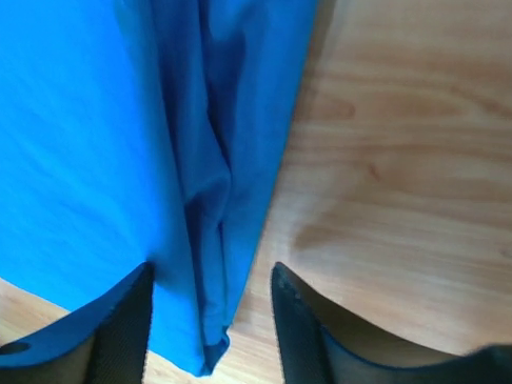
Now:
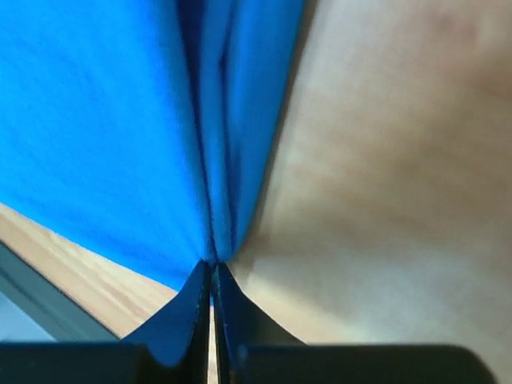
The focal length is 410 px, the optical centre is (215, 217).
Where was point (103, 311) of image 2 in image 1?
out of view
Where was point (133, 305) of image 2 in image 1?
out of view
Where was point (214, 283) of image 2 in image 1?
on the gripper
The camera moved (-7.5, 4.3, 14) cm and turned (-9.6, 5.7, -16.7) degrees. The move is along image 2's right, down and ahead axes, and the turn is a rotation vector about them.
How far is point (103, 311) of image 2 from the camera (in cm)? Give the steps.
Same point in image 1: out of view, so can't triangulate
Estimated depth ≈ 28.5 cm
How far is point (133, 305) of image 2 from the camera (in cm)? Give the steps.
Same point in image 1: out of view, so can't triangulate
Estimated depth ≈ 24.3 cm
